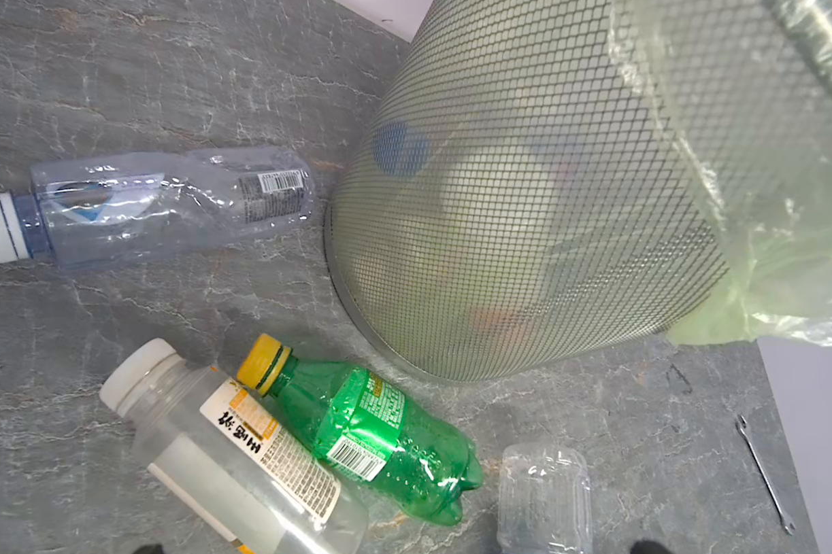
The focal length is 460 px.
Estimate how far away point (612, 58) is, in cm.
14.8
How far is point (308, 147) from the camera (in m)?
0.386
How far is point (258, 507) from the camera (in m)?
0.225
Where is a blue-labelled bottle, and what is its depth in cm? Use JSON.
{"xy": [139, 206], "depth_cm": 24.9}
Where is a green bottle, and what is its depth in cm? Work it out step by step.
Pixel: (347, 413)
Edges: (248, 354), (465, 489)
Size in pixels = √((465 − 248)² + (489 − 354)²) = 256 px
Actual size ≈ 15.0 cm
Depth = focal length × actual size / size in pixels = 460 × 15.0 / 256 = 27.0 cm
